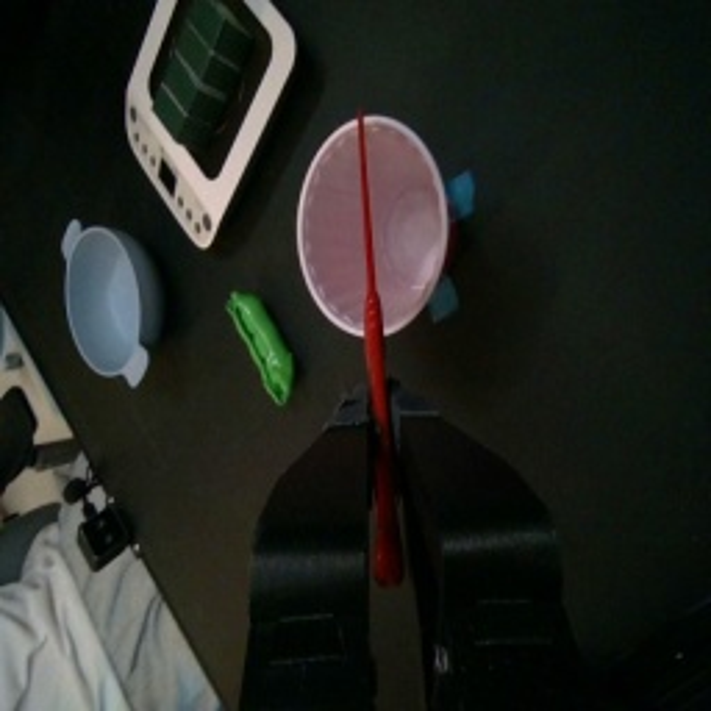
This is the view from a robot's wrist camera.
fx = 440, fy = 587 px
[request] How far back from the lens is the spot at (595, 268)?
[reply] 28.1 cm
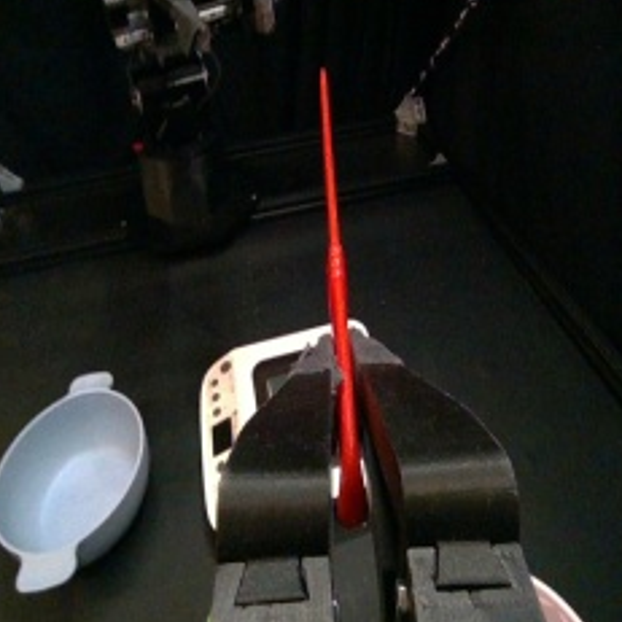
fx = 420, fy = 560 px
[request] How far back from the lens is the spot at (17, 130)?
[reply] 75.9 cm
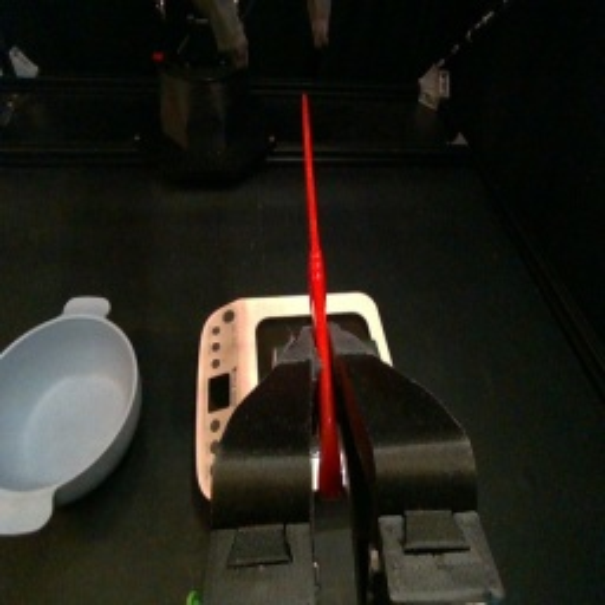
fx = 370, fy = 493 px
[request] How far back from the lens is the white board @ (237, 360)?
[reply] 34.3 cm
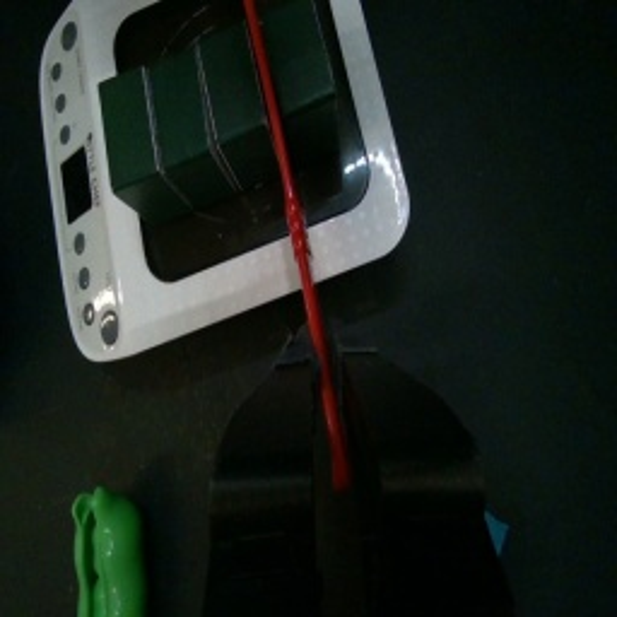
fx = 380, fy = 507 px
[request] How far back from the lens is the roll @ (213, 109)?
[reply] 14.8 cm
